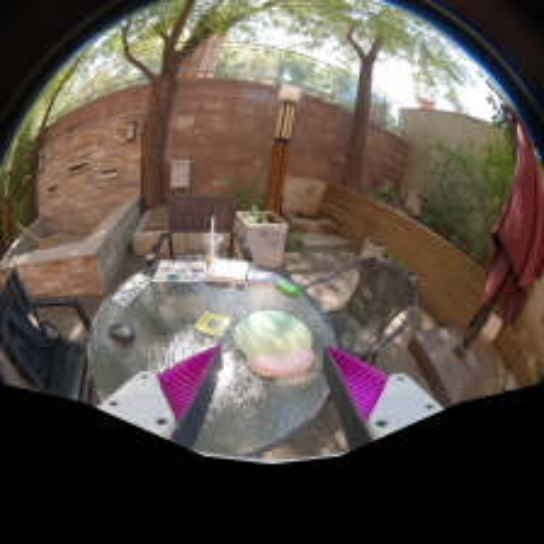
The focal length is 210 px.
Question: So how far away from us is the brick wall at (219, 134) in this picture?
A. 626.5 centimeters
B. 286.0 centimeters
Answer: B.

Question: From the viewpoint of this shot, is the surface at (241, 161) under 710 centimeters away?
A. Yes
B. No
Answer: A.

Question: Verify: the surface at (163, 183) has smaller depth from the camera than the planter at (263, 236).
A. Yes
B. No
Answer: B.

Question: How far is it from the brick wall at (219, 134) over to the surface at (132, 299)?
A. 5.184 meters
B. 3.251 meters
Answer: B.

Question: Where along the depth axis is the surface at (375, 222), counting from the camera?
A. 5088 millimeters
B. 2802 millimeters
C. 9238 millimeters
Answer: B.

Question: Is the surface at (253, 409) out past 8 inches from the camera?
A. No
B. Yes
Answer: B.

